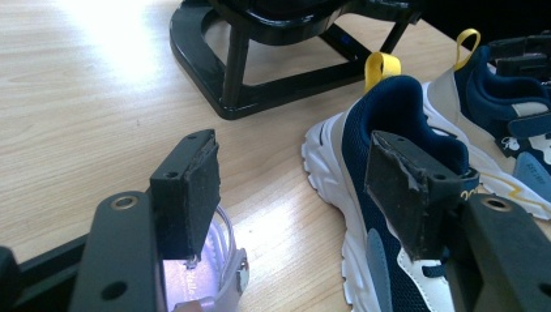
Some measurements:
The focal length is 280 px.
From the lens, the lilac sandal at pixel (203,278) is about 0.18m away.
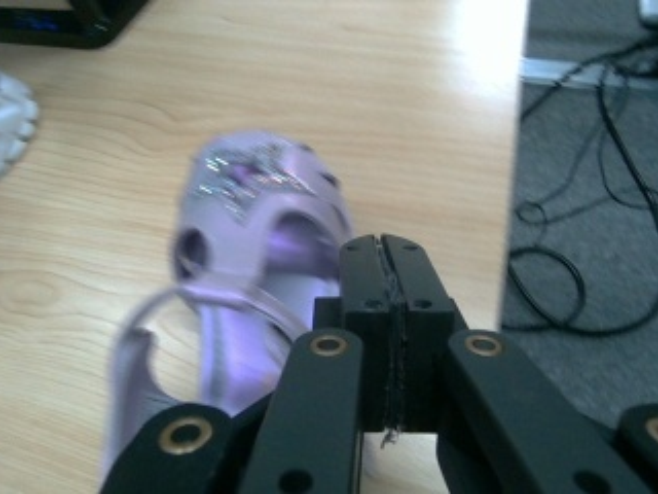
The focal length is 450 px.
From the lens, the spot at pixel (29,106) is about 0.27m away.
